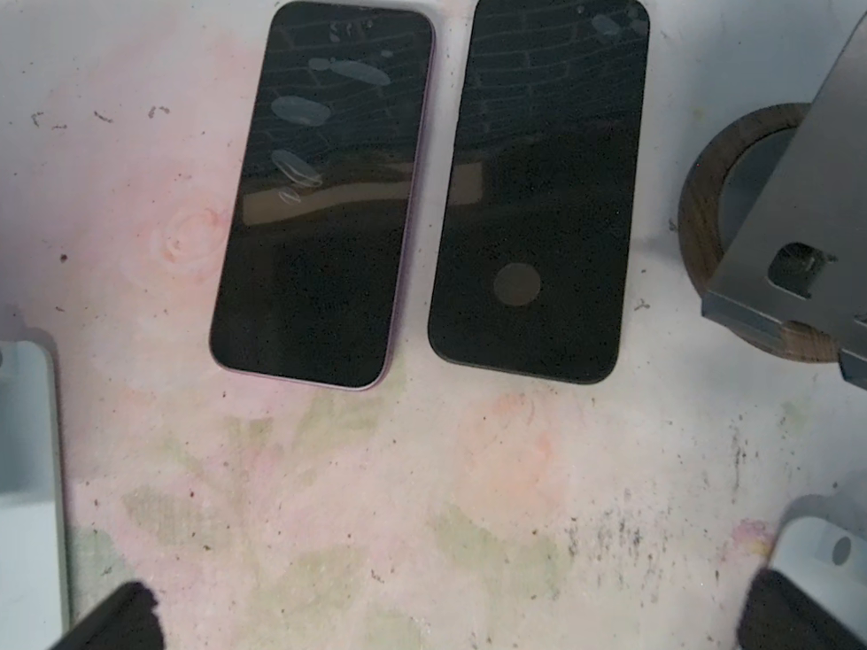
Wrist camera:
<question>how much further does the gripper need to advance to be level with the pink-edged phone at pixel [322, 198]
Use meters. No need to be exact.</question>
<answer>0.16 m.</answer>
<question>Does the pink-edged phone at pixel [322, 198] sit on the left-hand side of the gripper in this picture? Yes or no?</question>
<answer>Yes.</answer>
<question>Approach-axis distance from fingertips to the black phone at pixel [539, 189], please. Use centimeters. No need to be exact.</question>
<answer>16 cm.</answer>
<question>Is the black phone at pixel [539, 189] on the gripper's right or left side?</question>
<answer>Right.</answer>
